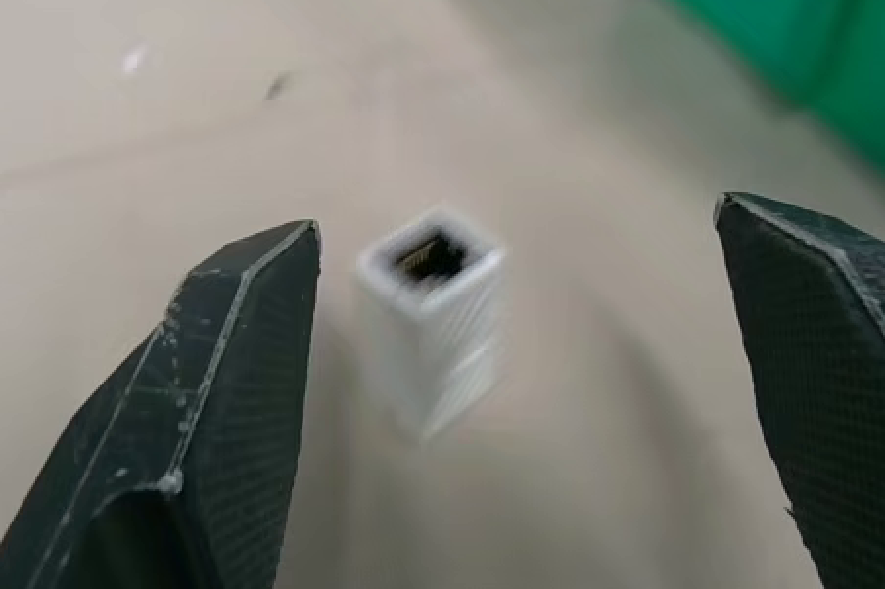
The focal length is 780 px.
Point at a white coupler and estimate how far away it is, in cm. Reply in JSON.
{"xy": [431, 319], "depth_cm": 11.1}
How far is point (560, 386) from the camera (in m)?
0.142
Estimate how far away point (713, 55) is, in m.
0.241
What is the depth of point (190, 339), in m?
0.068
